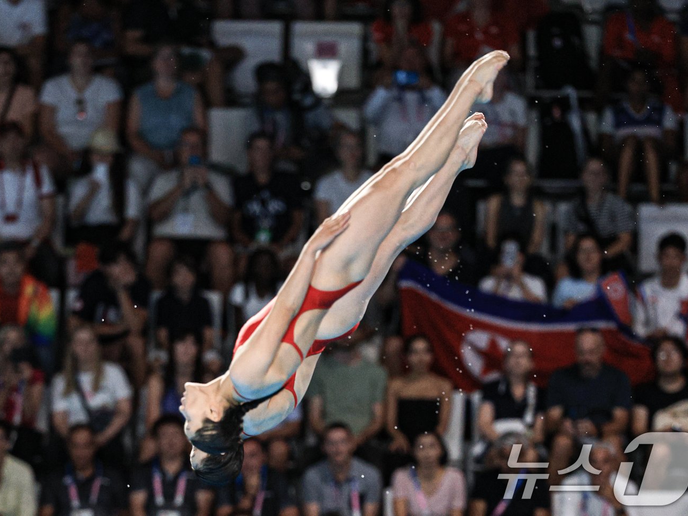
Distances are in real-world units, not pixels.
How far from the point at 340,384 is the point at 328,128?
9.08 ft

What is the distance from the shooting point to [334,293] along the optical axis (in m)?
10.3

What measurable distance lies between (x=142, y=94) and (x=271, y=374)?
8451 millimetres

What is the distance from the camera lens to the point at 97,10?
60.7 ft

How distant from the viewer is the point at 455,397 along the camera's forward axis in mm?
16002

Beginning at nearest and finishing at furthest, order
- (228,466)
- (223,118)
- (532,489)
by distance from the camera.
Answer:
(228,466), (532,489), (223,118)

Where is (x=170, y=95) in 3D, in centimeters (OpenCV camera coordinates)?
(-133, -124, 1796)

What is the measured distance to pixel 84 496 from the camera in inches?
596

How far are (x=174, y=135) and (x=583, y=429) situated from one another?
4.39 meters

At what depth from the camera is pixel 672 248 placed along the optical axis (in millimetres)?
16695

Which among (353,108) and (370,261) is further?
(353,108)

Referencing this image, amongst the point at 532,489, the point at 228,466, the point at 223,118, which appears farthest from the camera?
the point at 223,118

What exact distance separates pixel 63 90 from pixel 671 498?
5956 millimetres

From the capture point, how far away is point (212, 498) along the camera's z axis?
1502 cm

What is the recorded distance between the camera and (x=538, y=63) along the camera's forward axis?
18.8 m

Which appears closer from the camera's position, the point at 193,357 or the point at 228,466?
the point at 228,466

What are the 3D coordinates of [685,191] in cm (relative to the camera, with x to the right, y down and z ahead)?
(260, -51, 1793)

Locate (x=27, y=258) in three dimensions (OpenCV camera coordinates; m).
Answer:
(-2.25, 0.00, 16.70)

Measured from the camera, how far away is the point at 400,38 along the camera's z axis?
18111mm

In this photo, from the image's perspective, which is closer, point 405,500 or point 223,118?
point 405,500

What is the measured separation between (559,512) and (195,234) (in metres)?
3.99

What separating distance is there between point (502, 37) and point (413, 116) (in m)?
1.30

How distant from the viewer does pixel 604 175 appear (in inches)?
673
